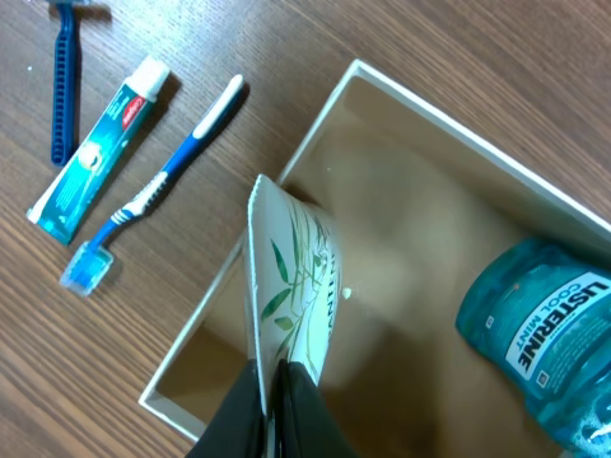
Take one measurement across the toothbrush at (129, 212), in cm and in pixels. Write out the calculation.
Physical span ≈ 18.6 cm
Edge pixels: (70, 289), (236, 75)
Span in the image = √((236 - 70)² + (289 - 75)²) = 271 px
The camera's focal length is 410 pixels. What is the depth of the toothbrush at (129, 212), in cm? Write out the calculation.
Distance from the camera = focal length · physical span / span in the image = 410 · 18.6 / 271 = 28.1 cm
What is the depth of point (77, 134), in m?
0.287
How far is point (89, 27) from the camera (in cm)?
27.6
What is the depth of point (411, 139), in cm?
25.9
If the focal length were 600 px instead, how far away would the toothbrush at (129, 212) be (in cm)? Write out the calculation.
Distance from the camera = focal length · physical span / span in the image = 600 · 18.6 / 271 = 41.2 cm
